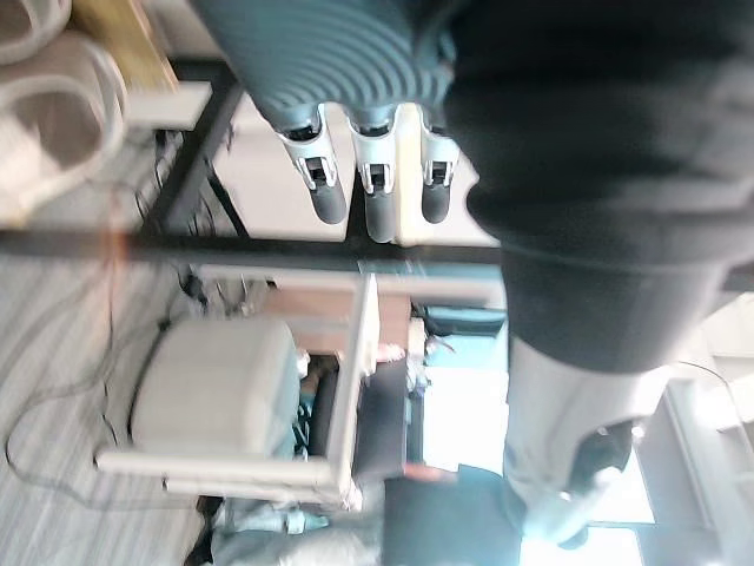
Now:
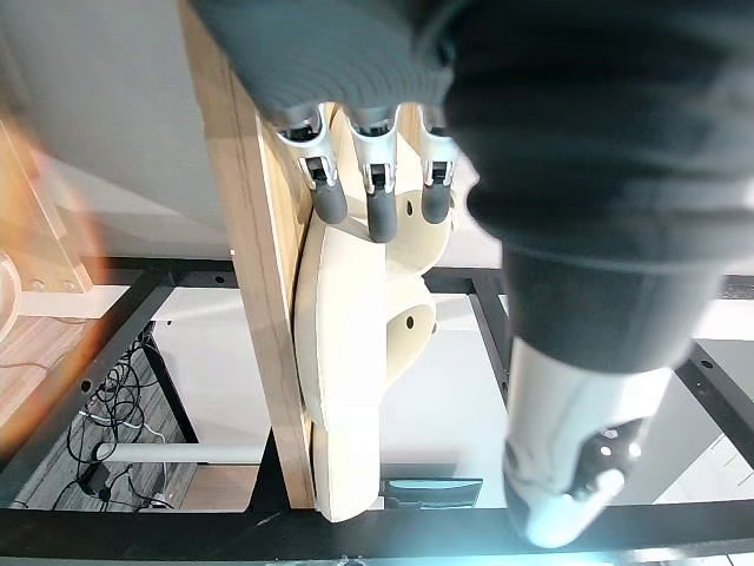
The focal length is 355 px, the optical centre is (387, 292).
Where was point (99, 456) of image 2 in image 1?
[192, 270]
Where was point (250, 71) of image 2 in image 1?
on the gripper
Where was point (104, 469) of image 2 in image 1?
[198, 280]
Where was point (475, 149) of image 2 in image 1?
on the gripper
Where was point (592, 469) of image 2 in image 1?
on the gripper
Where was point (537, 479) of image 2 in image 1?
on the gripper
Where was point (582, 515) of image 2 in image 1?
on the gripper
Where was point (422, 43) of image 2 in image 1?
on the gripper
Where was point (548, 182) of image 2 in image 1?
on the gripper
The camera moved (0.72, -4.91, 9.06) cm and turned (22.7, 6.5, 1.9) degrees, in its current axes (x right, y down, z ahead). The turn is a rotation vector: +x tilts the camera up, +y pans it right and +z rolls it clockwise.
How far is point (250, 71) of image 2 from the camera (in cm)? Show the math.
Same point in image 1: it moves with the camera, so can't triangulate
Estimated depth ≈ 6.8 cm
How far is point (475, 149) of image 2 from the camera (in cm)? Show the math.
Same point in image 1: it moves with the camera, so can't triangulate
Estimated depth ≈ 6.0 cm
